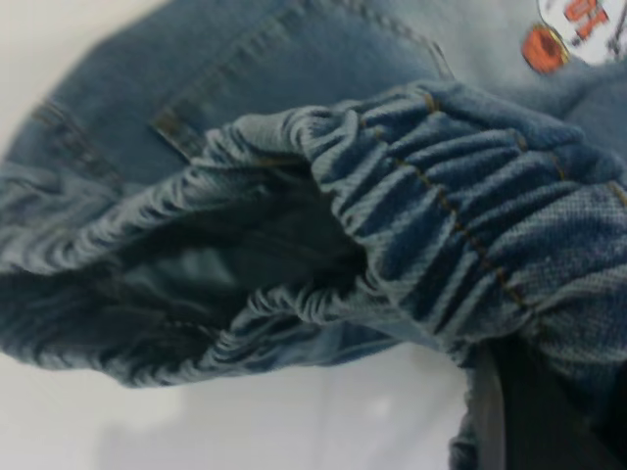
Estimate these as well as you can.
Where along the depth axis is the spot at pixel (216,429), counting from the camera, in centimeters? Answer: 26.4 centimeters
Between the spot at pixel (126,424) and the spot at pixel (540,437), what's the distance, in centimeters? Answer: 21.0 centimeters
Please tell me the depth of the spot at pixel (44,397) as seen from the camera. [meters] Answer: 0.252 meters
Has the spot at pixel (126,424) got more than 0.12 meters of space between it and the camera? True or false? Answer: True
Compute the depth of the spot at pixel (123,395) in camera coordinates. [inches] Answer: 10.2 inches
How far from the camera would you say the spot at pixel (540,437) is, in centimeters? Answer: 8.7 centimeters
